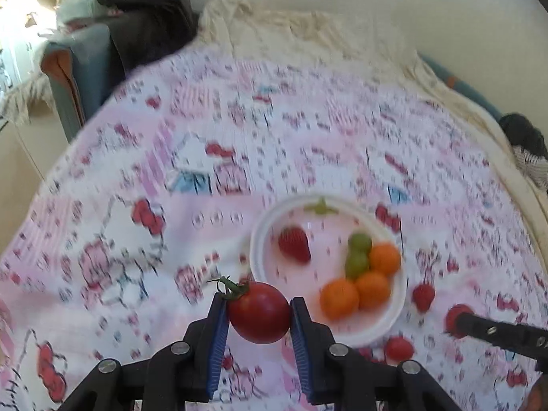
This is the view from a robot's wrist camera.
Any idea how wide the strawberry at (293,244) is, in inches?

Looks like 1.3 in.

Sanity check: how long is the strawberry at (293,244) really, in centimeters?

It comes to about 4.8 cm.

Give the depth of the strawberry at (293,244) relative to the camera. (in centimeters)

About 26.7 cm.

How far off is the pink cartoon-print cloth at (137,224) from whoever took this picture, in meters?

Around 0.244 m.

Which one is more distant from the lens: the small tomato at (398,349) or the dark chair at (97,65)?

That would be the dark chair.

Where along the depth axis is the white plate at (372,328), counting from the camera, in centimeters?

Estimated at 23.4 cm.

